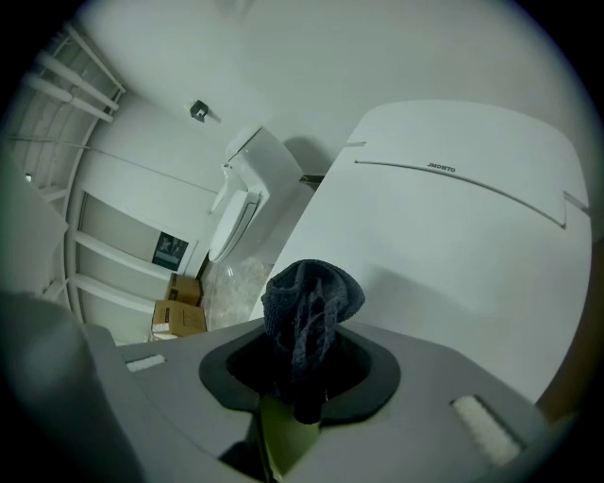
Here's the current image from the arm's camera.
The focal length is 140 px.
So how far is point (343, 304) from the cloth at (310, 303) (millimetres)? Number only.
21
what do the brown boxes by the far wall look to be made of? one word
Cardboard
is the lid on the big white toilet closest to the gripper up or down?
The lid is down.
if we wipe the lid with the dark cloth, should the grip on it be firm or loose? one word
Firm
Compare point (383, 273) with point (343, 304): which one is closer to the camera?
point (343, 304)
